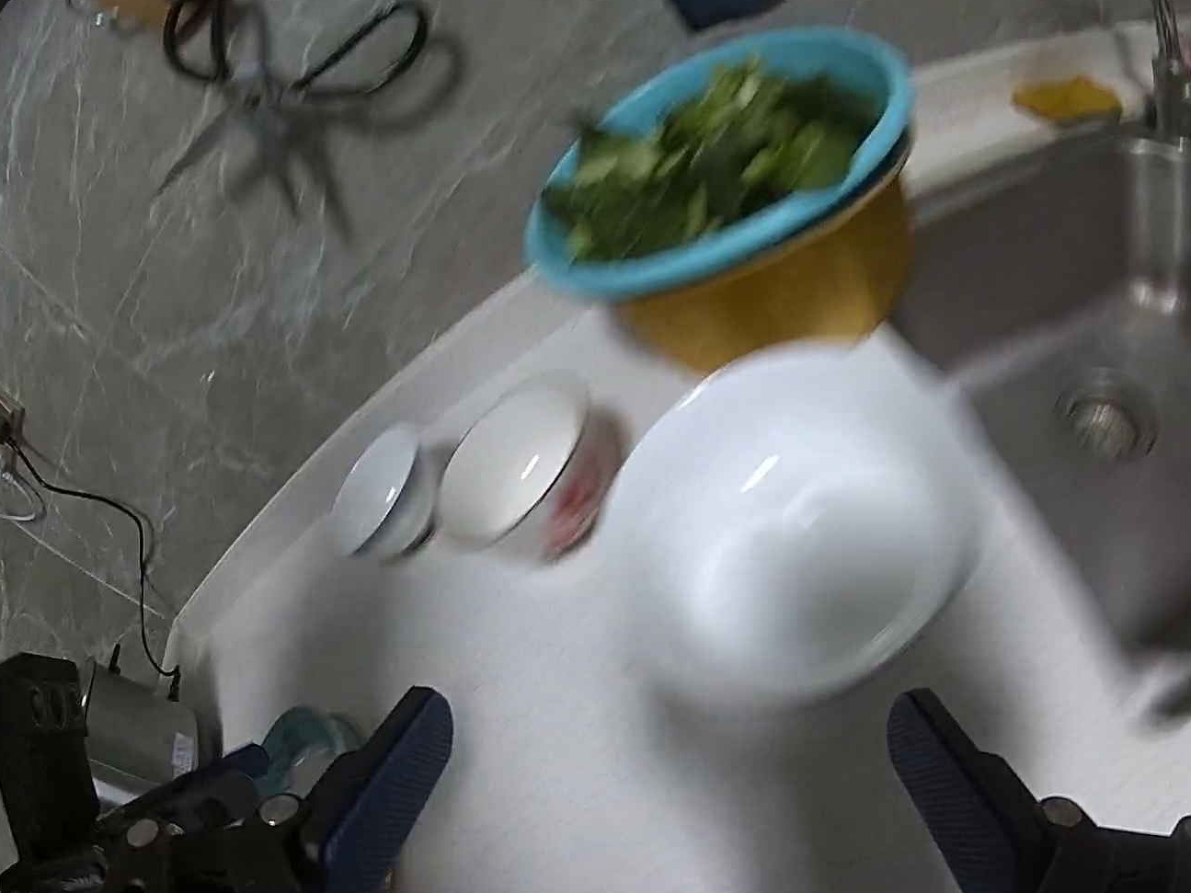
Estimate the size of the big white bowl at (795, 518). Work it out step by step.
Actual size ≈ 15.7 cm
Edge pixels: (755, 354), (828, 694)
Apparent size = √((828 - 755)² + (694 - 354)²) = 348 px
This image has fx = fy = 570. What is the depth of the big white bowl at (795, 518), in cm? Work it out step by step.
Depth = focal length · actual size / apparent size = 570 · 15.7 / 348 = 25.7 cm
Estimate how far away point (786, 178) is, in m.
0.216
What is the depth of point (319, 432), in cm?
52.9
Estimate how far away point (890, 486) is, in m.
0.262
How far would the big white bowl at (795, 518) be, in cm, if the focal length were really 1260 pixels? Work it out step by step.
Depth = focal length · actual size / apparent size = 1260 · 15.7 / 348 = 56.8 cm
